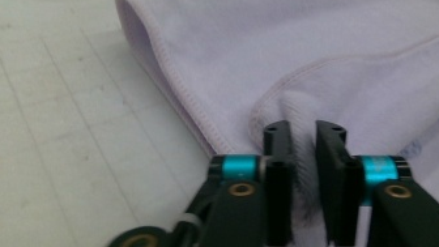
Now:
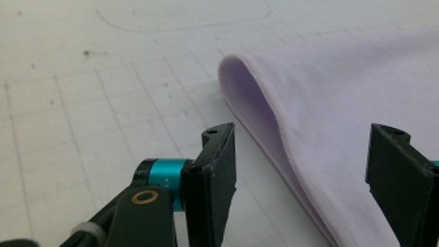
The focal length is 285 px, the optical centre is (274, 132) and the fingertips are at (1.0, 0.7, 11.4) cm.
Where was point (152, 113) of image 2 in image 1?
[61, 89]
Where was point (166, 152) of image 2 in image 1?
[76, 131]
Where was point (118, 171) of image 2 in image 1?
[13, 155]
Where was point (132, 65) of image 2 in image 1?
[41, 39]
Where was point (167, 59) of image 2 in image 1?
[85, 31]
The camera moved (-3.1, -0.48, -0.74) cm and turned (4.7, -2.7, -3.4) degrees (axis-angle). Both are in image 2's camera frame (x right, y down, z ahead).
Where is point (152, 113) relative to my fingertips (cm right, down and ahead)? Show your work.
In image 1: (61, 89)
Lens distortion: small
Without the rotation = (61, 89) rotated by (-4.7, 2.7, 3.4) degrees = (85, 102)
Disparity in x = 85 − 152 = -67 px
Pixels from centre = 85 − 274 = -189 px
Depth = (focal length × move right − pixels from centre × move ahead) ÷ disparity = (285 × (-3.1) − (-189) × (-0.74)) ÷ (-67) = (-883.5 − 139.86) ÷ (-67) = -1023.36 ÷ (-67) = 15.3 cm
Right of the camera = (x − centre x) × depth ÷ focal length = (152 − 274) × 15.3 ÷ 285 = -6.5 cm
Down from the camera = (y − centre y) × depth ÷ focal length = (113 − 132) × 15.3 ÷ 285 = -1.0 cm
Offset = (right, down, depth) − fingertips = (-6.5, -1.0, 15.3) − (1.0, 0.7, 11.4) = (-7.5, -1.7, 3.9) cm
Between the fingers? no
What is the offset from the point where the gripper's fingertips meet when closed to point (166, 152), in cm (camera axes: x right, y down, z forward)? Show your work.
In image 1: (76, 131)
Lens distortion: small
Without the rotation = (76, 131) rotated by (-4.7, 2.7, 3.4) degrees = (95, 143)
Disparity in x = 95 − 166 = -71 px
Pixels from centre = 95 − 274 = -179 px
Depth = (focal length × move right − pixels from centre × move ahead) ÷ disparity = (285 × (-3.1) − (-179) × (-0.74)) ÷ (-71) = (-883.5 − 132.46) ÷ (-71) = -1015.96 ÷ (-71) = 14.3 cm
Right of the camera = (x − centre x) × depth ÷ focal length = (166 − 274) × 14.3 ÷ 285 = -5.4 cm
Down from the camera = (y − centre y) × depth ÷ focal length = (152 − 132) × 14.3 ÷ 285 = 1.0 cm
Offset = (right, down, depth) − fingertips = (-5.4, 1.0, 14.3) − (1.0, 0.7, 11.4) = (-6.4, 0.3, 2.9) cm
Between the fingers? no
